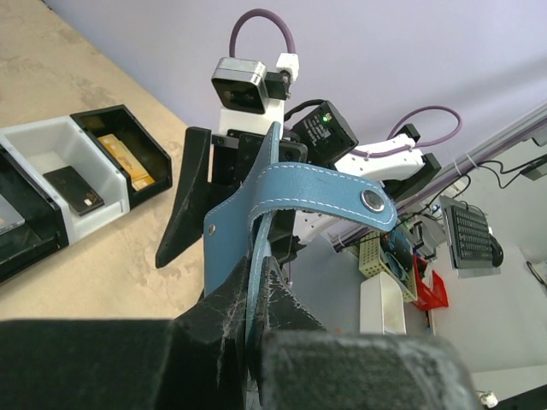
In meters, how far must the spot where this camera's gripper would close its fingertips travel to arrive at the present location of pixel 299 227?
0.511

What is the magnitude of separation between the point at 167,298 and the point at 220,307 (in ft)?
1.786

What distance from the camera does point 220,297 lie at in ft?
0.310

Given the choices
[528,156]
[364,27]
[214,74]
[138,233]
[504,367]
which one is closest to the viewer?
[214,74]

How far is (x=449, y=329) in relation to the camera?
295.9 cm

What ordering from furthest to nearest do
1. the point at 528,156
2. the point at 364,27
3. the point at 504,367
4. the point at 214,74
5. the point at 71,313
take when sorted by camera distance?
the point at 504,367 → the point at 528,156 → the point at 364,27 → the point at 71,313 → the point at 214,74

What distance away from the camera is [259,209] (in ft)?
0.372

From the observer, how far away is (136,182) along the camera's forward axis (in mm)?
654

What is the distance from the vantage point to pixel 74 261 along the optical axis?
50.9 cm

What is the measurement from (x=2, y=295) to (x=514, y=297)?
3.245 meters

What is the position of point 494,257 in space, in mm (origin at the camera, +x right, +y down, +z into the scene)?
(649, 149, 986)

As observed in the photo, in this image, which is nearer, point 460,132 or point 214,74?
point 214,74

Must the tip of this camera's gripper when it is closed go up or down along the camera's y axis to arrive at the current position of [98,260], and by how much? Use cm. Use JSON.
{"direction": "down", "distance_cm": 6.0}

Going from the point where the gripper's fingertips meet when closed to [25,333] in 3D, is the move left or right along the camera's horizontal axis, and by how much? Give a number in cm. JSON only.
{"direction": "left", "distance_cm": 1.7}

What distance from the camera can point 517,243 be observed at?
9.246 feet

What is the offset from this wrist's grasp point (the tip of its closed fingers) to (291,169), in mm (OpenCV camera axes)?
(13, -38, -31)

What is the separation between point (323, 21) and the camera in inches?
27.76

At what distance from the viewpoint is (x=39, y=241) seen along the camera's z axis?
48.7 centimetres

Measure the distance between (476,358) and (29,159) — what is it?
3155mm

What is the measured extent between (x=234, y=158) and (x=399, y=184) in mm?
363

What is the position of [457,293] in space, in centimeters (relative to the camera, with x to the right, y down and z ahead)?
(170.5, 81.0, 312.4)

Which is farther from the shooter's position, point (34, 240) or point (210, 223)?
point (34, 240)

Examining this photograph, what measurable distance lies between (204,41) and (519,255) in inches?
123.67

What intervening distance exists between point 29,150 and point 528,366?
304.7cm

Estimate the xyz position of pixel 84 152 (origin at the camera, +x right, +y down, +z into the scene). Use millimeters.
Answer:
(-329, -94, 560)

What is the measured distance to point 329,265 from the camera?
3.188 feet

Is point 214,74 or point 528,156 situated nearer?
point 214,74
